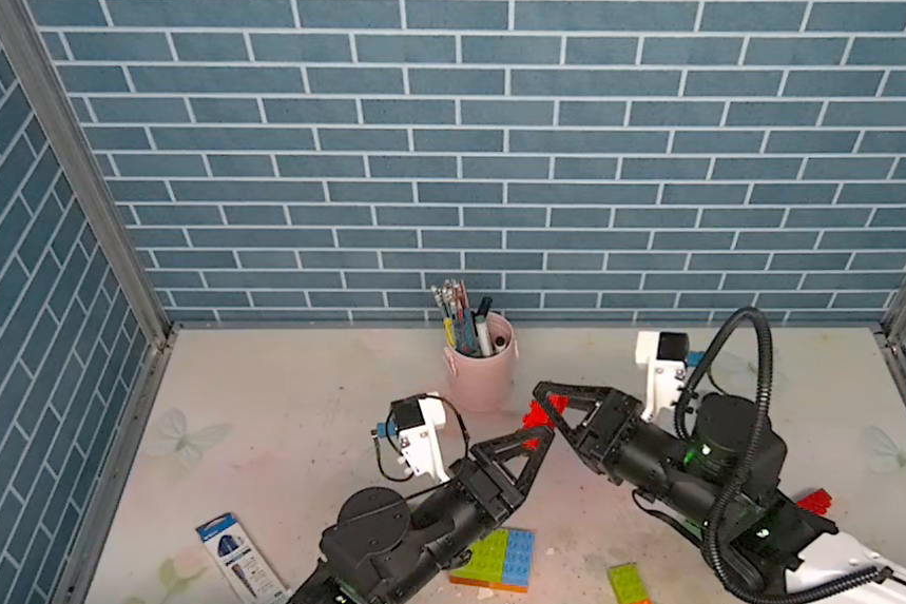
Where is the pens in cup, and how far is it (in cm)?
(464, 328), 103.6 cm
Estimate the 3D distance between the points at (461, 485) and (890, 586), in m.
0.335
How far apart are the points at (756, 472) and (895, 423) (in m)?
0.671
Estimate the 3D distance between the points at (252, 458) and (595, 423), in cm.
58.3
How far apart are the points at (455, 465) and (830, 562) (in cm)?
30.4
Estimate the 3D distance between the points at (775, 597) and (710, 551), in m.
0.059
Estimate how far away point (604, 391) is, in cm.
69.6
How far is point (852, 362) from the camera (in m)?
1.208
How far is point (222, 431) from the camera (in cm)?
110.4
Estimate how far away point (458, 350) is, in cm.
105.7
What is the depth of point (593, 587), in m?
0.956
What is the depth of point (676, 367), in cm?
70.7
